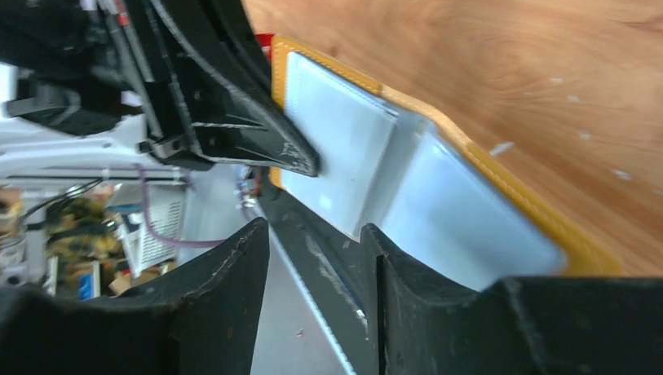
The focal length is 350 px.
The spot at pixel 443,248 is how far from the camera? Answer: Looks like 13.7 cm.
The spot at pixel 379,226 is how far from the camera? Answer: Looks like 17.5 cm.
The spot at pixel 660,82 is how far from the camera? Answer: Looks like 16.0 cm.
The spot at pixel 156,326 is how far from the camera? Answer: Looks like 5.3 cm.
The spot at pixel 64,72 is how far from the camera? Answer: Looks like 22.3 cm.
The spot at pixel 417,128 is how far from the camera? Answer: Looks like 13.6 cm.
